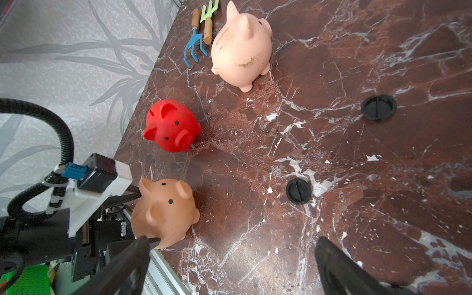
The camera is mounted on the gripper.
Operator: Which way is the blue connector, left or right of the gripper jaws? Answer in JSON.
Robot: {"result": "left"}
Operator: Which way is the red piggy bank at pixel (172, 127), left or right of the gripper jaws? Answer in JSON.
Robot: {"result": "left"}
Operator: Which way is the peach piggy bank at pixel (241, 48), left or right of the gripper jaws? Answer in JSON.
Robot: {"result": "right"}
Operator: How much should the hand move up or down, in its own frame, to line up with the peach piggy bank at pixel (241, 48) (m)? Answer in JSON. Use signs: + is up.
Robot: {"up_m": 0.104}
